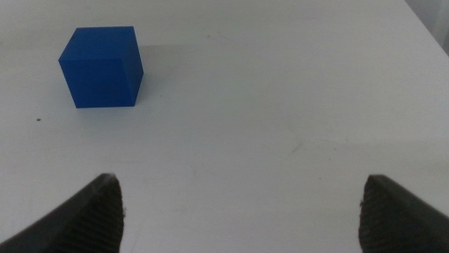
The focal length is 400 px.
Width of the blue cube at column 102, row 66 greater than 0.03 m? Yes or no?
yes

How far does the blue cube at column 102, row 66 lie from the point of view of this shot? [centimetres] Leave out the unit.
32.0

